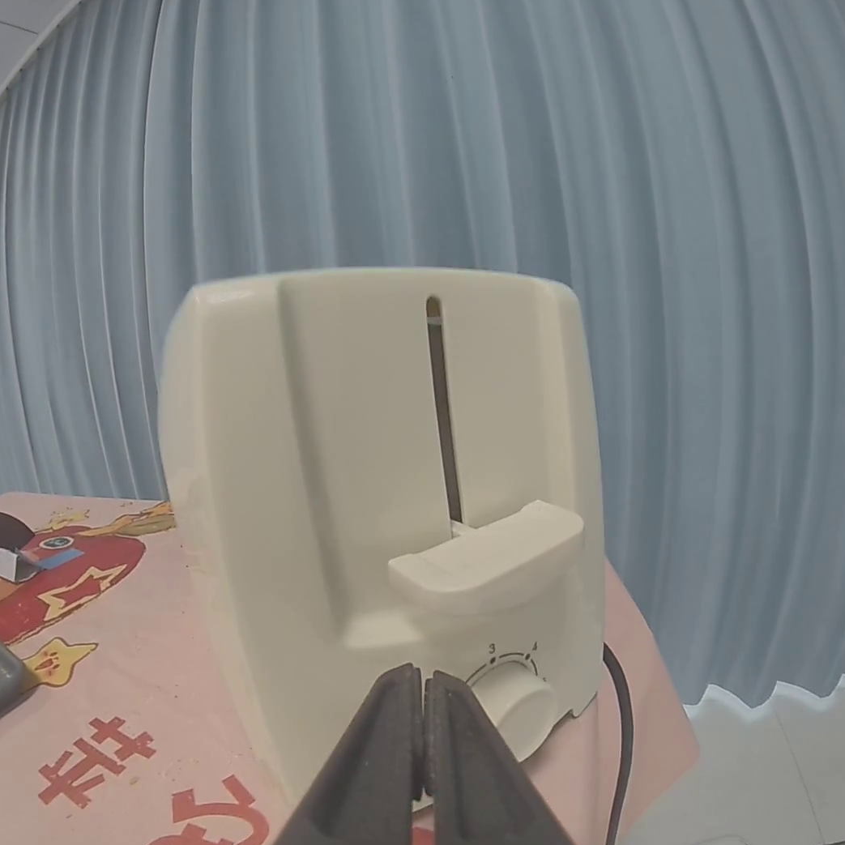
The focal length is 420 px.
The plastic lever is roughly 2.1 centimeters across.
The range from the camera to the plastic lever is 9.6 centimeters.
